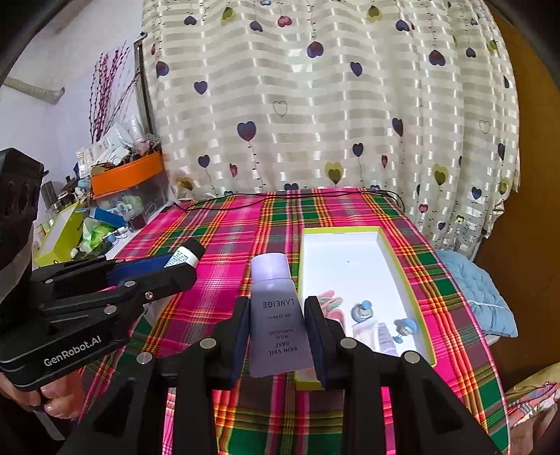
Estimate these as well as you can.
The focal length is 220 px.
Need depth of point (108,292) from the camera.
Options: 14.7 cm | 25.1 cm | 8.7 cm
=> 8.7 cm
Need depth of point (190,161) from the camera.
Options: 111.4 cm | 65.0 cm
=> 65.0 cm
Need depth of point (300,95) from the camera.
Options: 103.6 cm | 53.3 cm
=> 53.3 cm
